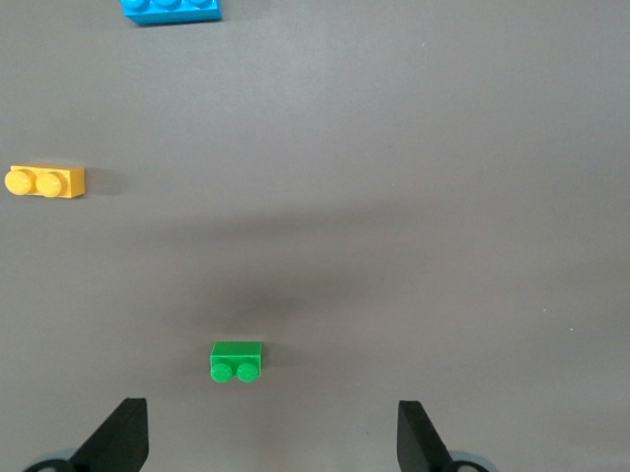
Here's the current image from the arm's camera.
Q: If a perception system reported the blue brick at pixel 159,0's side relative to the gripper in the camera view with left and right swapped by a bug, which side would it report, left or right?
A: right
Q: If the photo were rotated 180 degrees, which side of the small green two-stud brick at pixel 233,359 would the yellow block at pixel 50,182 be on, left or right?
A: right
